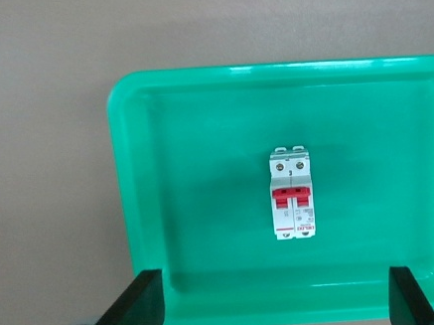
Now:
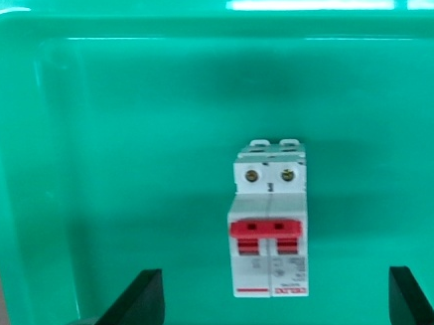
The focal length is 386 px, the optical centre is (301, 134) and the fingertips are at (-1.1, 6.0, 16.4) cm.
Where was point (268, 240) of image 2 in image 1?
[292, 199]
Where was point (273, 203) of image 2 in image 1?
[293, 181]
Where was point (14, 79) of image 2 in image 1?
[134, 120]
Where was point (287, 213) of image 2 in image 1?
[302, 184]
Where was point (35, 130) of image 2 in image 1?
[145, 150]
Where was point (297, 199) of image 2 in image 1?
[306, 178]
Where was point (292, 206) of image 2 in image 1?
[303, 181]
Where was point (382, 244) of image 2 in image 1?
[359, 207]
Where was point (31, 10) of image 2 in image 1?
[145, 83]
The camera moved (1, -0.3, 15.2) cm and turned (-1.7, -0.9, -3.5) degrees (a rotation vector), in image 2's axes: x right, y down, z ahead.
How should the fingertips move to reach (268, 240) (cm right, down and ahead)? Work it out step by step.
Match in image 1: (292, 199)
Lens distortion: small
Without the rotation = (292, 199) rotated by (1.7, 0.9, 3.5) degrees = (295, 187)
Disparity in y = 187 - 240 = -53 px
Pixels from centre = 187 - 134 = 53 px
Depth = (focal length * move down - pixels from centre * move ahead) / disparity = (386 * (-0.3) - 53 * 15.2) / (-53) = (-115.8 - 805.6) / (-53) = -921.4 / (-53) = 17.4 cm
Right of the camera = (x - centre x) * depth / focal length = (268 - 301) * 17.4 / 386 = -1.5 cm
Down from the camera = (y - centre y) * depth / focal length = (240 - 134) * 17.4 / 386 = 4.8 cm
From the fingertips = (right, down, depth) - fingertips = (-1.5, 4.8, 17.4) - (-1.1, 6.0, 16.4) = (-0.4, -1.2, 1.0) cm
Is that point where the fingertips would close? maybe
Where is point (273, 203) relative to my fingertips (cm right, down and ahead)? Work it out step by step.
Match in image 1: (293, 181)
Lens distortion: small
Without the rotation = (293, 181) rotated by (1.7, 0.9, 3.5) degrees = (297, 169)
Disparity in y = 169 - 203 = -34 px
Pixels from centre = 169 - 134 = 35 px
Depth = (focal length * move down - pixels from centre * move ahead) / disparity = (386 * (-0.3) - 35 * 15.2) / (-34) = (-115.8 - 532) / (-34) = -647.8 / (-34) = 19.1 cm
Right of the camera = (x - centre x) * depth / focal length = (273 - 301) * 19.1 / 386 = -1.4 cm
Down from the camera = (y - centre y) * depth / focal length = (203 - 134) * 19.1 / 386 = 3.4 cm
From the fingertips = (right, down, depth) - fingertips = (-1.4, 3.4, 19.1) - (-1.1, 6.0, 16.4) = (-0.3, -2.6, 2.7) cm
Is that point where the fingertips would close? no
